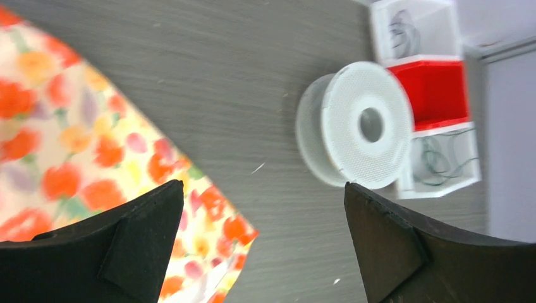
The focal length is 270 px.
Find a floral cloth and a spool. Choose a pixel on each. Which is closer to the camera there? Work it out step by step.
Floral cloth: at (88, 156), depth ≈ 28.4 cm
Spool: at (354, 116), depth ≈ 40.8 cm
Comparison: 28.4 < 40.8
Closer to the camera: floral cloth
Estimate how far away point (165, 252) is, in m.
0.122
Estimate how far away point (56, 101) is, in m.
0.263
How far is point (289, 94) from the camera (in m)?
0.433
